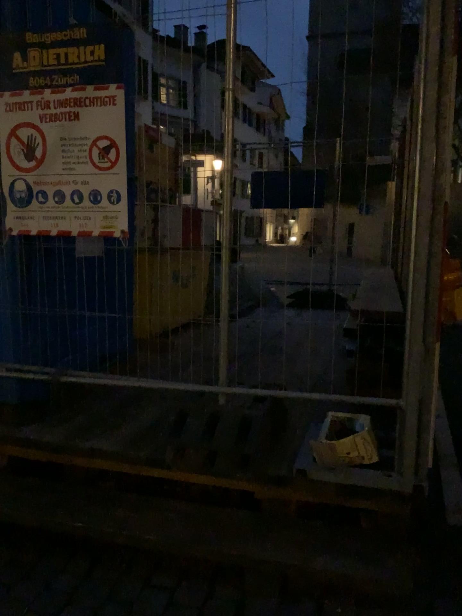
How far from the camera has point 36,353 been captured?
2.45 meters

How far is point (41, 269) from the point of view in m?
2.36

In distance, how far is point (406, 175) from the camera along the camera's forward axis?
182cm

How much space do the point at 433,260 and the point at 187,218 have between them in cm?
237

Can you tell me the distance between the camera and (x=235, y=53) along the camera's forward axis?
1942mm

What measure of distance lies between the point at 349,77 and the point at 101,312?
4.54 feet

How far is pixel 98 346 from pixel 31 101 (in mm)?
1099

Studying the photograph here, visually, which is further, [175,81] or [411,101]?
[175,81]

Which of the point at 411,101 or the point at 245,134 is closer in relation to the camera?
the point at 411,101

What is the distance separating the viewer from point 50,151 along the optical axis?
7.23ft

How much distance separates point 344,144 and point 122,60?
0.95 m

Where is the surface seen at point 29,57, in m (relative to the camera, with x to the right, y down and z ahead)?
(-0.85, -1.03, 2.16)

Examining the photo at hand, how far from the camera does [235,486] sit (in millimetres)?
2029

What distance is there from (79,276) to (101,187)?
0.41 m

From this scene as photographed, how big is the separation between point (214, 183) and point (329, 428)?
4.08ft

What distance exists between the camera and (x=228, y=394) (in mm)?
2131

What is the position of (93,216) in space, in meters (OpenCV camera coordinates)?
(-0.58, -0.36, 2.20)

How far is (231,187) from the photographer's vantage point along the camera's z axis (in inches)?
80.4

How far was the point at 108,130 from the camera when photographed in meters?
2.13

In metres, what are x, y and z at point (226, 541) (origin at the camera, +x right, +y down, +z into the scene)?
(-0.01, 0.89, 1.89)
